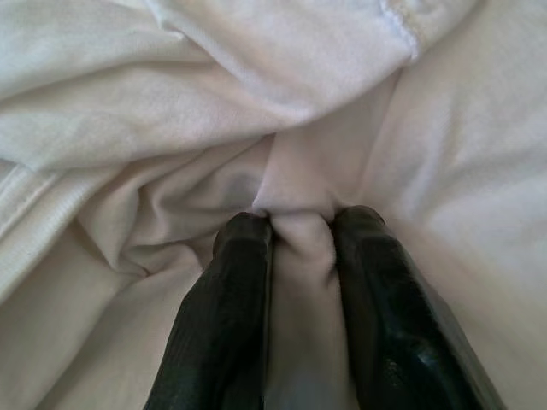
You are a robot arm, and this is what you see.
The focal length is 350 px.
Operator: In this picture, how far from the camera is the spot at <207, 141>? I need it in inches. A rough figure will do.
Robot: About 3 inches.
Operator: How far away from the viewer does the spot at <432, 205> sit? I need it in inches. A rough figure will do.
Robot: About 4 inches.
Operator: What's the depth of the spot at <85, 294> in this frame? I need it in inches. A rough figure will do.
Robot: About 3 inches.
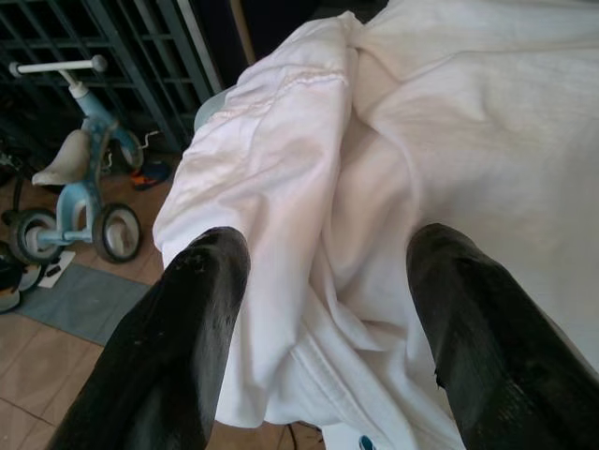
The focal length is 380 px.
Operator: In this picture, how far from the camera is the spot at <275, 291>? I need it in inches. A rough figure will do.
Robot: About 5 inches.
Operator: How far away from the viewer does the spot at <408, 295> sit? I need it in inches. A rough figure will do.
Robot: About 5 inches.
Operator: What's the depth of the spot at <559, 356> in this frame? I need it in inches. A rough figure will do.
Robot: About 2 inches.
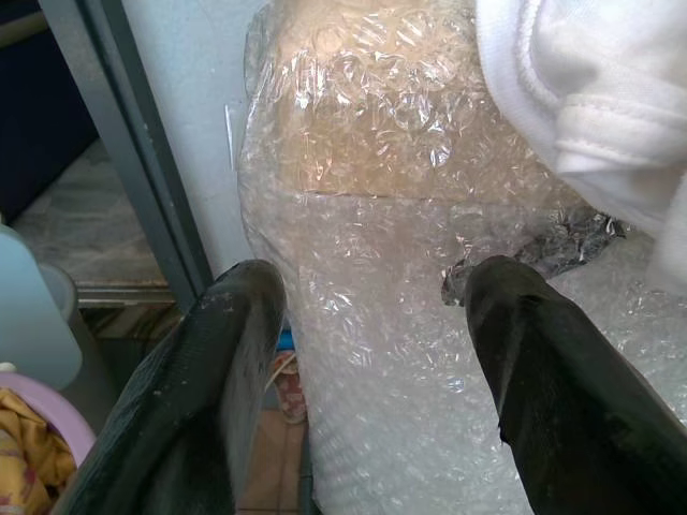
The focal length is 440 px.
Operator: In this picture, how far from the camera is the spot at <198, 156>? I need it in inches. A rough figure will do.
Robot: About 29 inches.
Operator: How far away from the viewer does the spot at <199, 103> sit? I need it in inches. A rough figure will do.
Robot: About 27 inches.
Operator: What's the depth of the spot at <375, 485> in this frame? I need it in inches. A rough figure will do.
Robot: About 10 inches.
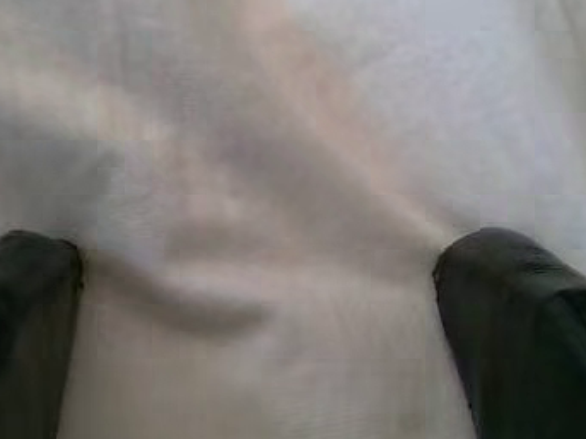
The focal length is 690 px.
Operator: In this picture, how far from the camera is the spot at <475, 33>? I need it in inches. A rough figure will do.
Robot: About 5 inches.
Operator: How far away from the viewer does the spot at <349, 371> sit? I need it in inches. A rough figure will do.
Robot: About 4 inches.
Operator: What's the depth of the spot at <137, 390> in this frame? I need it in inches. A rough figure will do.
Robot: About 4 inches.
